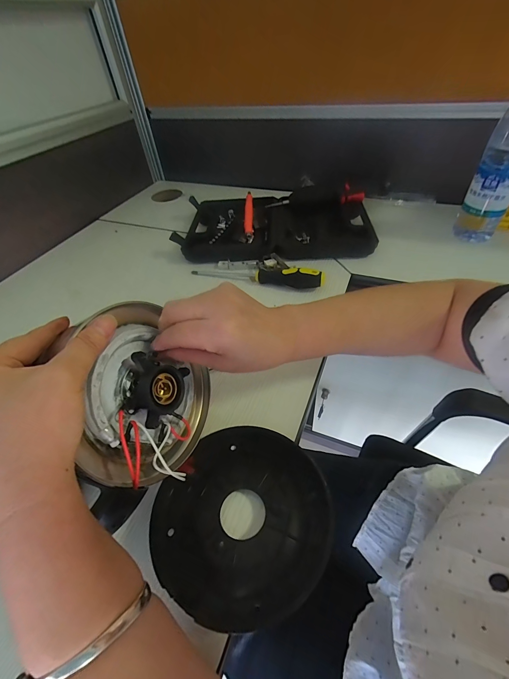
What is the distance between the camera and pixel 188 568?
0.225 meters

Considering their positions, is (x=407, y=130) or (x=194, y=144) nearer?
(x=407, y=130)

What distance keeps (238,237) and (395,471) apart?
0.484m

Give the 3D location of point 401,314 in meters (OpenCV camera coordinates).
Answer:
(0.148, -0.025, 0.296)

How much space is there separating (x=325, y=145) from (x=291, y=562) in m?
0.731

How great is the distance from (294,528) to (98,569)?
14.6 centimetres

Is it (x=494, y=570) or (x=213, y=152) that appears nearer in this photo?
(x=494, y=570)

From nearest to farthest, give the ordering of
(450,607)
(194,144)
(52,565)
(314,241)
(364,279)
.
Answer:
(52,565)
(450,607)
(364,279)
(314,241)
(194,144)

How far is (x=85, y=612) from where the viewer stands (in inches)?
5.40

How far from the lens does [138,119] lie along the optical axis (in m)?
0.748

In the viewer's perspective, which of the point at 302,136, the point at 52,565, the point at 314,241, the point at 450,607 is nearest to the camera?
the point at 52,565

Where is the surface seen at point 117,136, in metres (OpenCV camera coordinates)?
(-0.344, -0.512, 0.744)

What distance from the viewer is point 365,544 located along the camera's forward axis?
0.423 meters

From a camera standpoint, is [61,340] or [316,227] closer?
[61,340]

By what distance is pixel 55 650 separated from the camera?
131 millimetres

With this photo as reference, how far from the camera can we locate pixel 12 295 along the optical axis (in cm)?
50.7

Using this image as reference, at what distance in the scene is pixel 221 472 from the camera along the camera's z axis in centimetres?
27.7

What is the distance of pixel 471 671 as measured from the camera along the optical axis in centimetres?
15.6

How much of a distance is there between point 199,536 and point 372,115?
69.5 cm

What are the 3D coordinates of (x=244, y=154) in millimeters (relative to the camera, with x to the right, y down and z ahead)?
(-25, -465, 741)

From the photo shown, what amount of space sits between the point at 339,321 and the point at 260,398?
0.125 meters

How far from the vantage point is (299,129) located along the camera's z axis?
0.619 metres

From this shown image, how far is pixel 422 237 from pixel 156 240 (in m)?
0.516
